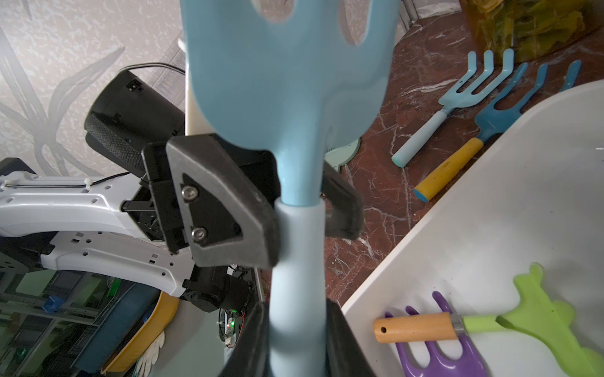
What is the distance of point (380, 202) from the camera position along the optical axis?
0.362 meters

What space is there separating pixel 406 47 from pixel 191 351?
0.897 meters

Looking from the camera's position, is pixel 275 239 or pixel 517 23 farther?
pixel 517 23

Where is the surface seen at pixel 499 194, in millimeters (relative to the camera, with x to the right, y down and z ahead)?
(220, 5, 228)

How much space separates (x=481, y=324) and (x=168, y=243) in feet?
0.896

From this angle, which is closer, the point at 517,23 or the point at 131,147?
the point at 131,147

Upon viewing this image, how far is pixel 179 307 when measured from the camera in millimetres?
703

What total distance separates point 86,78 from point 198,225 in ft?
2.105

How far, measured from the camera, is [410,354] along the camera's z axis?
23.3 centimetres

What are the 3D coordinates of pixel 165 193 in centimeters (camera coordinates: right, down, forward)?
(-7.6, 0.2, 12.5)

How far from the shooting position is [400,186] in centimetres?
35.0

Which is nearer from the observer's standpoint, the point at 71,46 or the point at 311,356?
the point at 311,356

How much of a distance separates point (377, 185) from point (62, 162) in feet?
2.571

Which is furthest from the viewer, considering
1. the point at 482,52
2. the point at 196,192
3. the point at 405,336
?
the point at 482,52

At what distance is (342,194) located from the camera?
8.3 centimetres

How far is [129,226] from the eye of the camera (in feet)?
0.751

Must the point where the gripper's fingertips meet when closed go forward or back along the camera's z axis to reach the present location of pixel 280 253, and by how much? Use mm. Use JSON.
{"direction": "back", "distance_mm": 26}

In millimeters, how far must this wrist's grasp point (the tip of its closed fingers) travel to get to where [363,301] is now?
174

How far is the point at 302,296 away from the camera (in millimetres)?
68

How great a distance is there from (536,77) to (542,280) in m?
0.257

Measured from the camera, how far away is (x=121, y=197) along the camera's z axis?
0.226 meters

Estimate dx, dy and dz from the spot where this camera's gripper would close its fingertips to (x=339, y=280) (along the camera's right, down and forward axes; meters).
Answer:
(0.071, 0.086, 0.247)

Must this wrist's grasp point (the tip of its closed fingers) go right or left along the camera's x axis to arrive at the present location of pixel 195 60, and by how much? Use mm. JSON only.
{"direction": "left", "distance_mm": 25}

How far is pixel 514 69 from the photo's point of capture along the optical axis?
0.313 metres

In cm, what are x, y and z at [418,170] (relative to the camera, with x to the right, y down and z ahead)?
(19.9, -2.9, 34.0)

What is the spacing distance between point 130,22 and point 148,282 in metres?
0.524

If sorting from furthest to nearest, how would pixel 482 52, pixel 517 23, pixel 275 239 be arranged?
pixel 482 52 > pixel 517 23 > pixel 275 239
